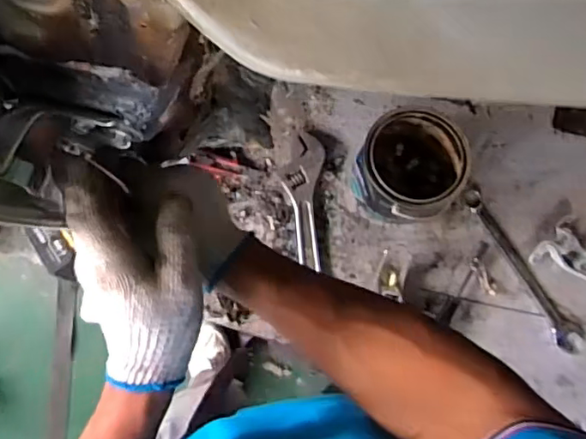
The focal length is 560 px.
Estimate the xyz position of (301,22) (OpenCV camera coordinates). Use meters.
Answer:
(0.002, -0.055, 0.149)

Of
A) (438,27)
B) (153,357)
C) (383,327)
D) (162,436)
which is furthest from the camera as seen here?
(162,436)

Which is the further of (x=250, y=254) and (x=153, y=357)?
(x=250, y=254)

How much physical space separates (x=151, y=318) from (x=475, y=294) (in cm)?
70.7

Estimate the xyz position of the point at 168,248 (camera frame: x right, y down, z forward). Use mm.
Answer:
(-85, 18, 378)

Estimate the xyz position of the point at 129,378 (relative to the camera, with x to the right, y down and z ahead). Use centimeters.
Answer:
(-11.0, 10.3, 38.2)

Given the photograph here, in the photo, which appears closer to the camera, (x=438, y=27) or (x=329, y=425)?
(x=438, y=27)

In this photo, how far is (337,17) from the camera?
0.147m

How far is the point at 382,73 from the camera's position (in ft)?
0.469

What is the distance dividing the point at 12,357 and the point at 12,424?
16.6 cm

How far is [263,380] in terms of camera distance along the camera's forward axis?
1361mm

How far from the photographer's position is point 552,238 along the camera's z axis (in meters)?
0.967

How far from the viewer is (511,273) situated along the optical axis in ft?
3.162

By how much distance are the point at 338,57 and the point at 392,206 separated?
2.379 ft

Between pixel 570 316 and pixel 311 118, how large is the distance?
0.524m

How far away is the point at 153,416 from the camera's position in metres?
0.397

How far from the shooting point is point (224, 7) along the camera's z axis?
0.156 metres

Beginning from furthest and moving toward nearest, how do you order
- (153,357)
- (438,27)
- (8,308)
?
1. (8,308)
2. (153,357)
3. (438,27)

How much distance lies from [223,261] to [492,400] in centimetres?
21.0

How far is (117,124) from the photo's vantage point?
0.347 m

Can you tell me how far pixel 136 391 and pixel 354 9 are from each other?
317mm

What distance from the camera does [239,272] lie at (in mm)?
450

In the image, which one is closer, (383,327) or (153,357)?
(153,357)
